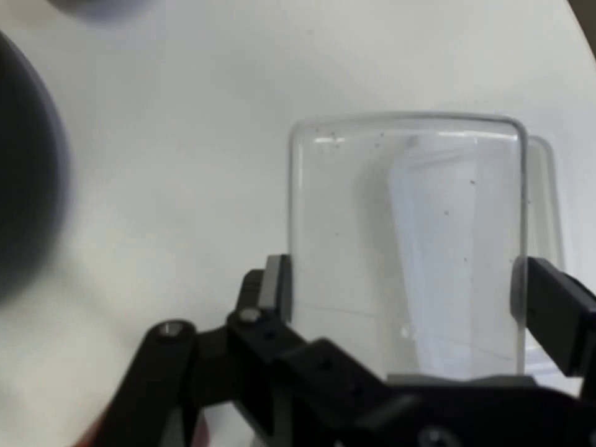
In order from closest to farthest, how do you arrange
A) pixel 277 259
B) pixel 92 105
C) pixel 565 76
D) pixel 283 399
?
pixel 283 399 → pixel 277 259 → pixel 565 76 → pixel 92 105

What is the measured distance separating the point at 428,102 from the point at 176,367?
24.5 centimetres

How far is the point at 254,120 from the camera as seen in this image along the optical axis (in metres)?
0.309

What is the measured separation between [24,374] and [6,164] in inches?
7.65

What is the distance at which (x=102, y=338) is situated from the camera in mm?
356

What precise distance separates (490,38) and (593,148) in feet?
0.307

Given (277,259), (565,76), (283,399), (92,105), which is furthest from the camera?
(92,105)

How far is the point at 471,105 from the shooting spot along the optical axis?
0.285 meters

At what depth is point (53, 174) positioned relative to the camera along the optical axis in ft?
1.057

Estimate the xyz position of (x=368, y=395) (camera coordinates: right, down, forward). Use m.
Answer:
(0.013, 0.032, 0.084)

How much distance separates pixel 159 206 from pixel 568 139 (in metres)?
0.275

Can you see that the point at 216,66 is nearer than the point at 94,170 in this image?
Yes

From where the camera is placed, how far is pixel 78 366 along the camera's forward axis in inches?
14.33

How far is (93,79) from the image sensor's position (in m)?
0.320

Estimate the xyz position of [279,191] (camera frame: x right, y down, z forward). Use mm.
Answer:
(-12, -22, 315)

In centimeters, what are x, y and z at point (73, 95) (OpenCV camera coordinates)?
(-15.6, -8.9, 32.5)

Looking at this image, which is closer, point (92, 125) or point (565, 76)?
point (565, 76)

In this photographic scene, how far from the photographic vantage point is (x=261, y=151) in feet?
1.024

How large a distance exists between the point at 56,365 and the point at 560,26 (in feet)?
1.406

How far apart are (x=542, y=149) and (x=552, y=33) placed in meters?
0.070

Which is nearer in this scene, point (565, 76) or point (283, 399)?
point (283, 399)

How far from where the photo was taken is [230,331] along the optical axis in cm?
11.5

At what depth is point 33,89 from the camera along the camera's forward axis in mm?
313
